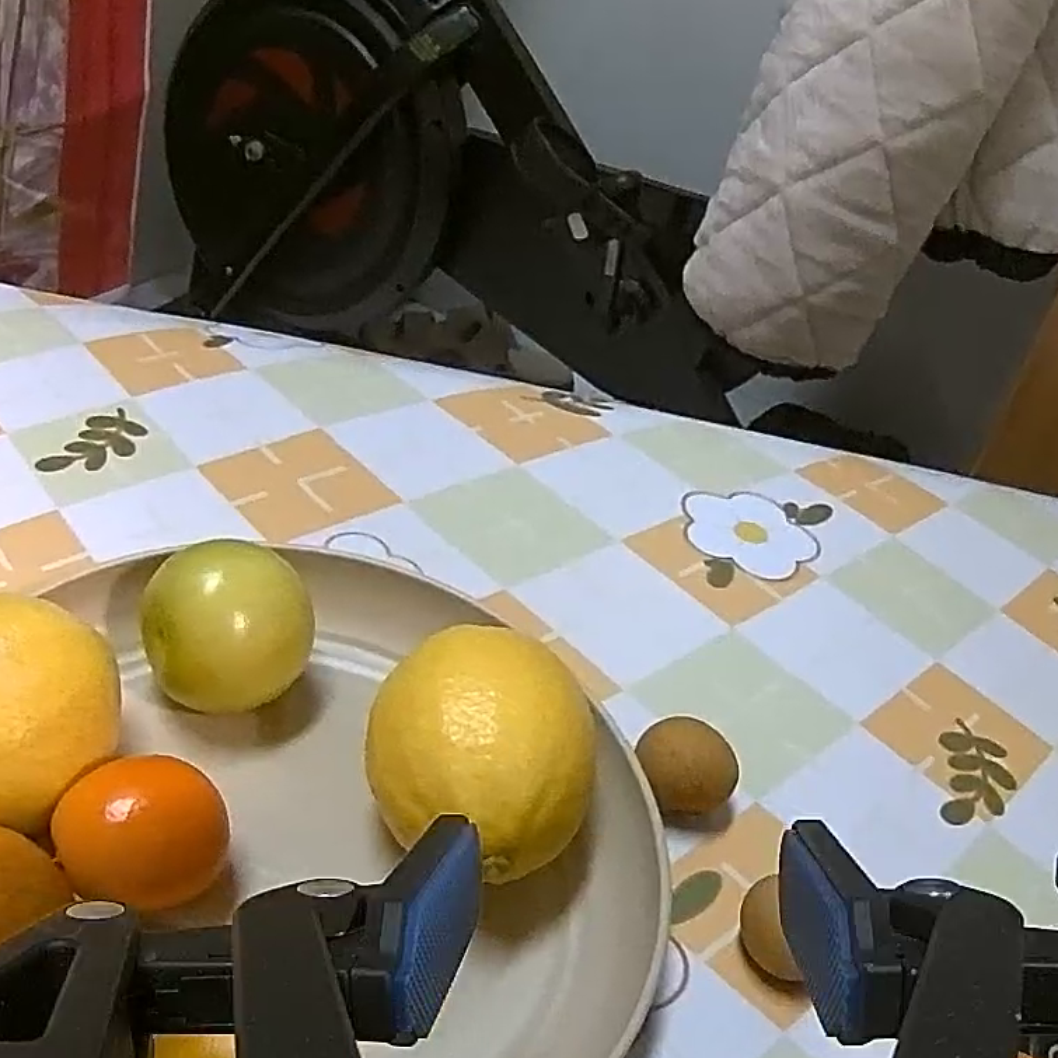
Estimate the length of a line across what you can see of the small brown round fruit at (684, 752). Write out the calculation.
Actual size: about 2.8 cm
Opposite edges: (669, 718), (710, 811)
Apparent size = sqrt((710 - 669)^2 + (811 - 718)^2) = 102 px
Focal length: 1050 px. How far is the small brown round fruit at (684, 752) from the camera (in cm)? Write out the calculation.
Distance = focal length * actual size / apparent size = 1050 * 2.8 / 102 = 28.8 cm
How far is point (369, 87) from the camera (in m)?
1.017
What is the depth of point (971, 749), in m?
0.340
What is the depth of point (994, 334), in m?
1.160
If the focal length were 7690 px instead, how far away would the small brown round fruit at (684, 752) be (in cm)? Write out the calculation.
Distance = focal length * actual size / apparent size = 7690 * 2.8 / 102 = 211.1 cm
